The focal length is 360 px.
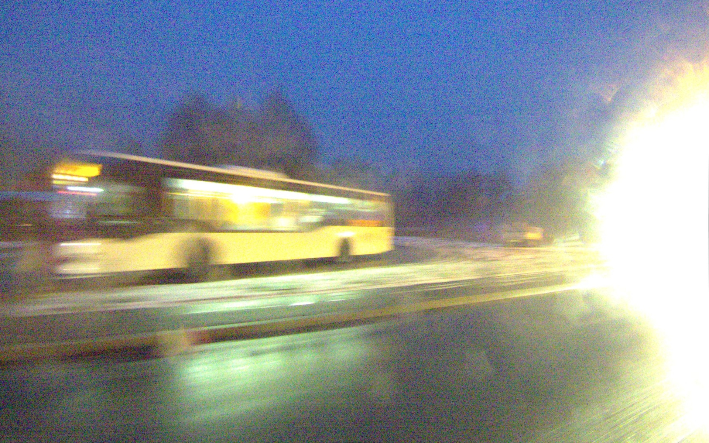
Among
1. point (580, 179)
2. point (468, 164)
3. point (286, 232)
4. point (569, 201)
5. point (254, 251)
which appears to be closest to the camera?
point (254, 251)

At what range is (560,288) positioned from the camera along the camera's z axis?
854 centimetres

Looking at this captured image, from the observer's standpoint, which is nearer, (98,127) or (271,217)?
(98,127)

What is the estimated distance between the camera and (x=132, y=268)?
8.65 m

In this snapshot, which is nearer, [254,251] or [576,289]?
[576,289]

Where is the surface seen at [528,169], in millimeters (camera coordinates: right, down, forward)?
(22955, -7084, 48761)

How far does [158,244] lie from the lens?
29.8 feet

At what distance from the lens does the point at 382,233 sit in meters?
16.6

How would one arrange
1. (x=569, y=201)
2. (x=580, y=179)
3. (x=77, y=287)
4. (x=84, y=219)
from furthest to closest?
(x=580, y=179), (x=569, y=201), (x=84, y=219), (x=77, y=287)

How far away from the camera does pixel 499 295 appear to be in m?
7.67

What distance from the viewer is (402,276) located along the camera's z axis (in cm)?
875

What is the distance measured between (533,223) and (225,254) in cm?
2103

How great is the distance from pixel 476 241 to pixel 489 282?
17513 millimetres

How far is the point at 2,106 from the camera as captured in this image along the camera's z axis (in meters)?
31.6

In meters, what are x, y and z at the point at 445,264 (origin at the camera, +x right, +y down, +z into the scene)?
(2.78, 1.20, 11.40)

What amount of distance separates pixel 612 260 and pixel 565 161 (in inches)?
897

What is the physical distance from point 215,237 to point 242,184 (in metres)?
1.89

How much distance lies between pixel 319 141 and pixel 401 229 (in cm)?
1537

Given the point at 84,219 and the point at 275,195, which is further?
the point at 275,195

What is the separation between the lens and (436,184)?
50.8m

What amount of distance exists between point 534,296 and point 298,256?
7719 millimetres

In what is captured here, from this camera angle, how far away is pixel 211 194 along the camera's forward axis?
10.3 meters

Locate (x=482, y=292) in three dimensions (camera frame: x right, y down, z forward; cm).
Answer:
(257, 136, 746)
